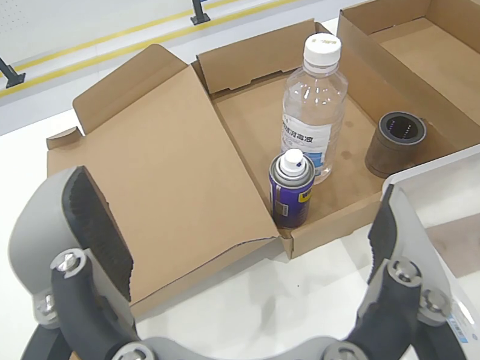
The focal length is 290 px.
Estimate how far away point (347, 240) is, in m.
0.330
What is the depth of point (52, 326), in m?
0.080
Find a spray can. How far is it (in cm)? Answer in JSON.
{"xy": [290, 189], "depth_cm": 27.0}
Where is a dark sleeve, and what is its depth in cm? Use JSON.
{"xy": [396, 142], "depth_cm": 31.2}
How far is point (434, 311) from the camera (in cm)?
7.7
